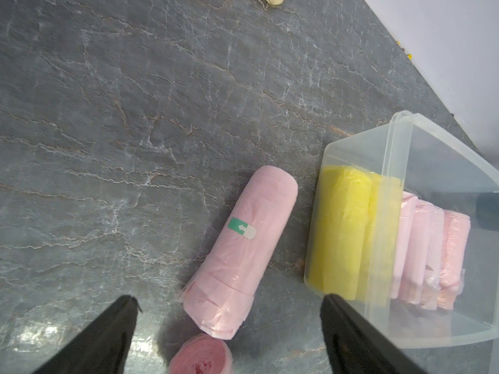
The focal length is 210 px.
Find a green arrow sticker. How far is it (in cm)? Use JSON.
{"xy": [242, 227], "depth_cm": 18.1}
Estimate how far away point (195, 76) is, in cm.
20.5
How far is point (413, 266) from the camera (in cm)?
27.7
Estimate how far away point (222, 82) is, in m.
0.216
